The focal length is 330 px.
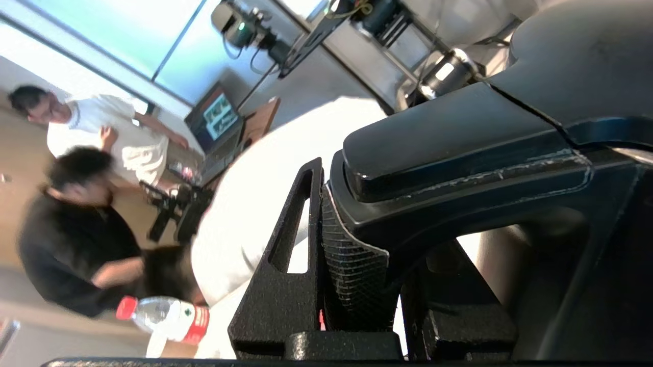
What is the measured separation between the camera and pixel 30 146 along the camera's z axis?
6.888ft

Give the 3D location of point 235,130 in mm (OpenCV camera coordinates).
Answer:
(-377, -235, 1395)

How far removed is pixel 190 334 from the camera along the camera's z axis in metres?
0.59

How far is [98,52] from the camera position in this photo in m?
1.40

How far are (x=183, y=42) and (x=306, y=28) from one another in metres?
0.53

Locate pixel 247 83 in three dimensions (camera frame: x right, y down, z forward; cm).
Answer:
(-36.6, -48.6, 155.7)

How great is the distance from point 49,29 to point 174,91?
49.2 cm

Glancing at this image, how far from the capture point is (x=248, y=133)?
1.31 metres

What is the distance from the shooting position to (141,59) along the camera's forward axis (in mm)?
1435

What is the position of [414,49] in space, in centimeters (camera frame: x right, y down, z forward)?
(34.3, -52.7, 126.8)

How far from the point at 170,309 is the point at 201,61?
47.59 inches

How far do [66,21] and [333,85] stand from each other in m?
1.13

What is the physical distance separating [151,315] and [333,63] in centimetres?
132.4

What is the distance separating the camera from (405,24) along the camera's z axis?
116.4cm

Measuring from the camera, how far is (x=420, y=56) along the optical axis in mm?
1284

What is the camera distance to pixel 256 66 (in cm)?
151.0

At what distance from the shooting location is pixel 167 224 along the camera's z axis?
4.518 feet

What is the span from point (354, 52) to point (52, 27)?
1251 millimetres
